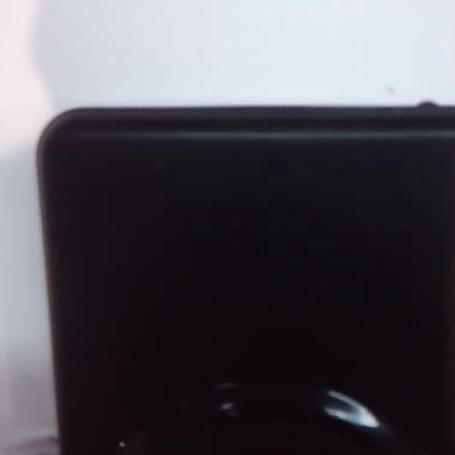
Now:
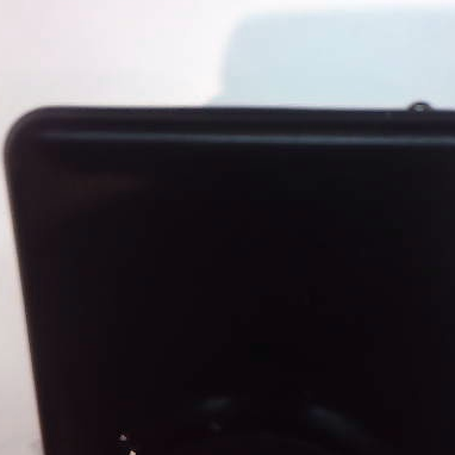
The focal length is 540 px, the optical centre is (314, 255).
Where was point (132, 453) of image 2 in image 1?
moved
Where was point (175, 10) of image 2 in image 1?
out of view
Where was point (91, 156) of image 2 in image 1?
on the gripper
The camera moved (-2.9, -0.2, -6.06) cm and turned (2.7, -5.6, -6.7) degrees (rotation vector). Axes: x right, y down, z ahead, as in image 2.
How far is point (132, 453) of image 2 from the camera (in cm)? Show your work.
Match in image 1: it moved, so can't triangulate
Depth: about 8.6 cm
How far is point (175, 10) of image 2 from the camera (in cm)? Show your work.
Match in image 1: out of view, so can't triangulate
Depth: about 15.9 cm
